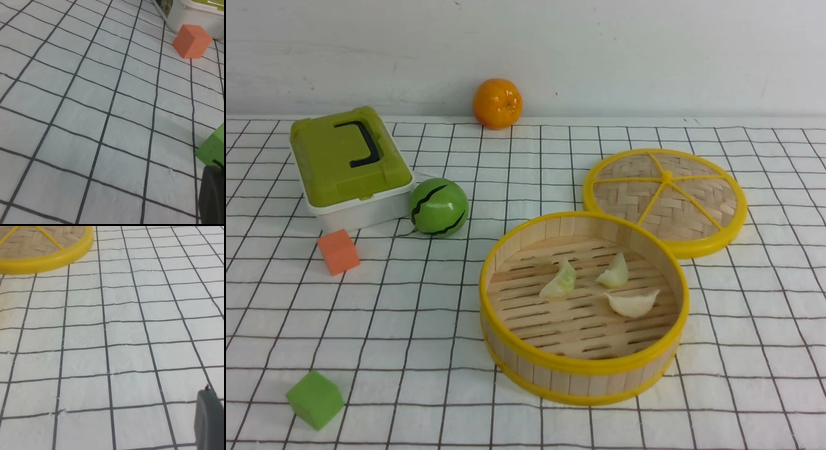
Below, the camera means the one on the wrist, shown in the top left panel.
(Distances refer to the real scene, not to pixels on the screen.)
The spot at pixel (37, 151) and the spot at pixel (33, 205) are 5 cm apart.
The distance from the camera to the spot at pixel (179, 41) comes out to 43 cm.
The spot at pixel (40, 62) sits 31 cm from the camera.
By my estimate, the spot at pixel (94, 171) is 24 cm from the camera.
